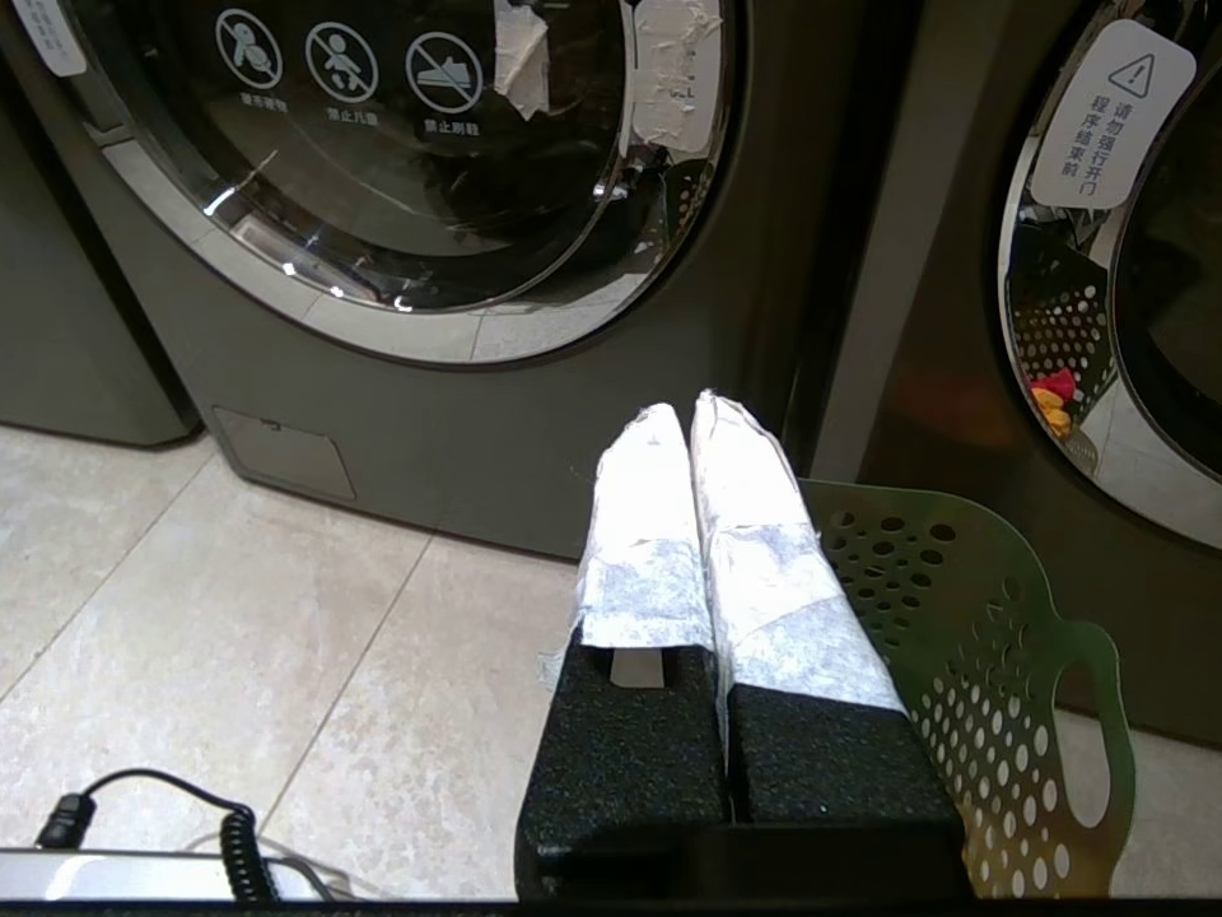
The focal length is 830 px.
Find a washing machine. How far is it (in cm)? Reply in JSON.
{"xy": [1133, 367], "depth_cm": 53.1}
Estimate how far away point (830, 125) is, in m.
0.55
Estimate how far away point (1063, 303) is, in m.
0.52
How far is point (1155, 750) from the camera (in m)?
0.80
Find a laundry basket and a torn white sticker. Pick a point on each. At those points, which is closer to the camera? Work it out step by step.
Laundry basket: at (936, 564), depth: about 67.8 cm
Torn white sticker: at (1133, 74), depth: about 41.9 cm
Compare the depths: 41.9 < 67.8
Closer to the camera: torn white sticker
